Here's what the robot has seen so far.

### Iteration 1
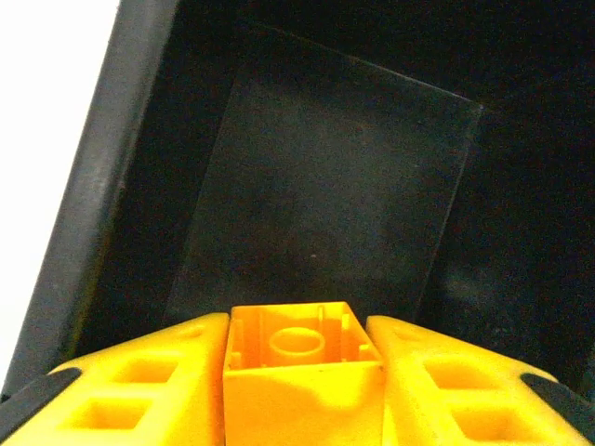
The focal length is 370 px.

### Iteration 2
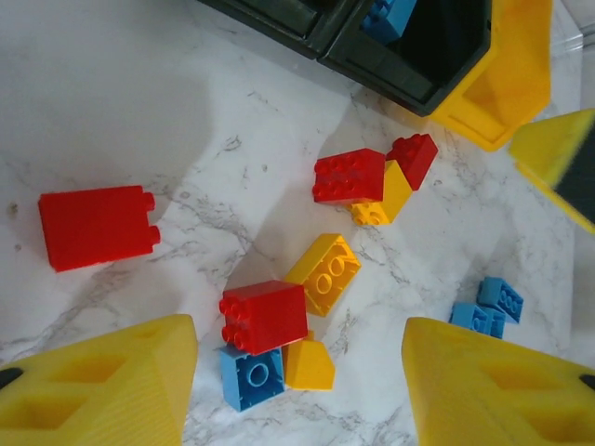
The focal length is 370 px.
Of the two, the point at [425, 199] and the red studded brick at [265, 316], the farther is the point at [425, 199].
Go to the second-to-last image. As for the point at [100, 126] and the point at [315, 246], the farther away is the point at [315, 246].
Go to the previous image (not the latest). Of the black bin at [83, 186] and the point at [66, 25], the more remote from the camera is the point at [66, 25].
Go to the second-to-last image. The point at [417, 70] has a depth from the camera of 13.7 cm.
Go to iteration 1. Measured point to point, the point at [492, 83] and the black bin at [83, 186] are 13.3 cm apart.
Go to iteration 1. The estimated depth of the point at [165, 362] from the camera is 7.0 cm.
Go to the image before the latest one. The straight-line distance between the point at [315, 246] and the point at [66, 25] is 12.5 cm.
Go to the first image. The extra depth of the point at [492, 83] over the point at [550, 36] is 3.3 cm.
